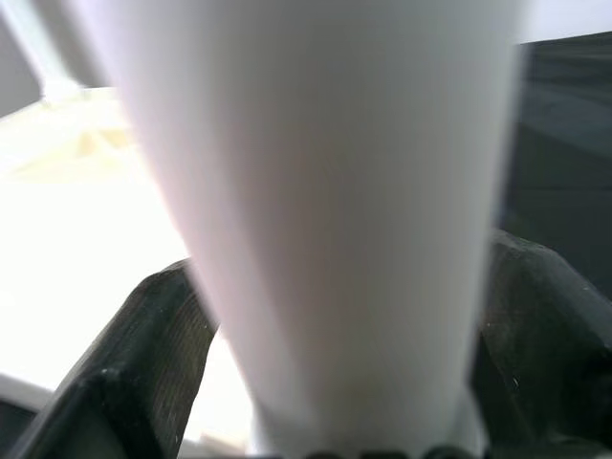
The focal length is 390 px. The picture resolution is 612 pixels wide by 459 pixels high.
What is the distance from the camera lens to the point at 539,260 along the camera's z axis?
6.7 centimetres

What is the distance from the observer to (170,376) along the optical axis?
6.3 cm

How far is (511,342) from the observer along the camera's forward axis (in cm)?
7.0

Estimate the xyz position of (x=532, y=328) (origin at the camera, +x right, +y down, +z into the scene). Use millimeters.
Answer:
(39, 18, 66)

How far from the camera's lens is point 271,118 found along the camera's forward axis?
46mm

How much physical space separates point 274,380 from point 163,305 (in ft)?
0.07

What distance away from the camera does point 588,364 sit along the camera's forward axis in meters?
0.06

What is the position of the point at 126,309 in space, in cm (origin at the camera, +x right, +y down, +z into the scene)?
(-3.1, 1.4, 6.6)

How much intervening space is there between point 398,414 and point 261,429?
0.088 ft

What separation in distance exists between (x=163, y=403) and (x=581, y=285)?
72mm

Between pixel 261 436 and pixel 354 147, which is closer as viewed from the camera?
pixel 354 147

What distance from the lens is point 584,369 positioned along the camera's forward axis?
2.27 inches

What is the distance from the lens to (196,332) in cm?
7.1

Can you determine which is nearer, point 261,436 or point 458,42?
point 458,42

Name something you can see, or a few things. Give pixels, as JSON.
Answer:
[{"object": "leg", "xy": [325, 210]}]

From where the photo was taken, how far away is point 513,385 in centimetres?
6.9

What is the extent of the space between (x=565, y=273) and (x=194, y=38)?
0.07 meters
